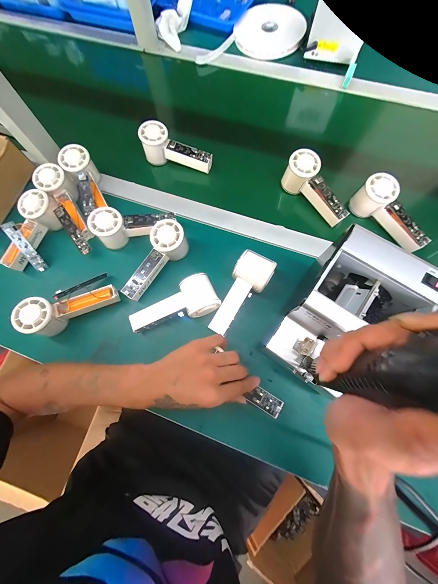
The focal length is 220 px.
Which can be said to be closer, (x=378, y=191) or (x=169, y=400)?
(x=169, y=400)

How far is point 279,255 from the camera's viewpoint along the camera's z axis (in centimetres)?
42.1

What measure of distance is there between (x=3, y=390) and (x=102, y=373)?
0.501ft

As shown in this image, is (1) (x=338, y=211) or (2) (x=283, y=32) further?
(2) (x=283, y=32)

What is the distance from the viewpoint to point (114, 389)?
0.279 m

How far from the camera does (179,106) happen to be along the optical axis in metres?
0.758

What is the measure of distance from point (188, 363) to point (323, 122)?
2.619 ft

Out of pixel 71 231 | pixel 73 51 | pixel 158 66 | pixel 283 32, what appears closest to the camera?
pixel 71 231

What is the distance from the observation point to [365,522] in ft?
0.566

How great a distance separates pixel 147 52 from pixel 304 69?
0.434 meters

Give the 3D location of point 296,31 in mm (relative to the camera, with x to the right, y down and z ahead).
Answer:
(198, -673, 593)

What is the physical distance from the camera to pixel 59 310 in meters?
0.354

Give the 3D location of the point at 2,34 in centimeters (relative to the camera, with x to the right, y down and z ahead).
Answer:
(-78.8, -93.1, 79.7)

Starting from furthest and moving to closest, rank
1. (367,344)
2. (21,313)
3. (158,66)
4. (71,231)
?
(158,66) → (71,231) → (21,313) → (367,344)

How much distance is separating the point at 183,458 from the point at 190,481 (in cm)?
3.9

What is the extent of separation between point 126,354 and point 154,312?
0.312 feet

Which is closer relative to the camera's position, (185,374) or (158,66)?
(185,374)

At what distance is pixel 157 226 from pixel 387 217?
16.20 inches

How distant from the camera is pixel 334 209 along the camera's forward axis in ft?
1.355

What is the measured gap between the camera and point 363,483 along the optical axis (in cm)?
16.4

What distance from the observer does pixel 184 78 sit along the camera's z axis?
69.3 cm

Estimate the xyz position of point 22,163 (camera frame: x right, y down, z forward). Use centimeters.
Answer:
(-42.5, -27.6, 46.9)

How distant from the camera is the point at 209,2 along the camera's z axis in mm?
655
